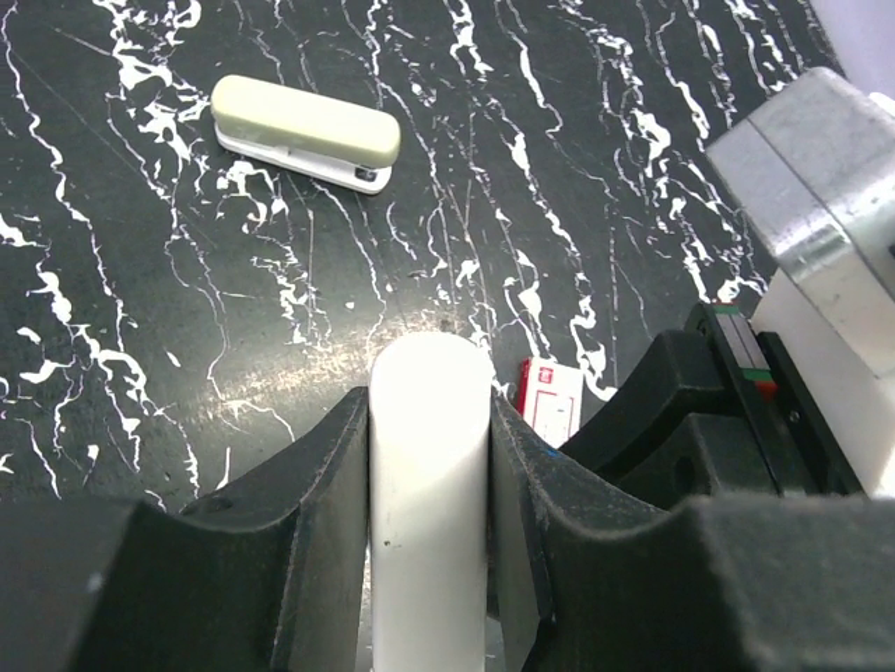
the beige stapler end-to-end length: 10 centimeters
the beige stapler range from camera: 30 centimeters
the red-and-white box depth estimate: 35 centimeters
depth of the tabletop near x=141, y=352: 29 centimeters
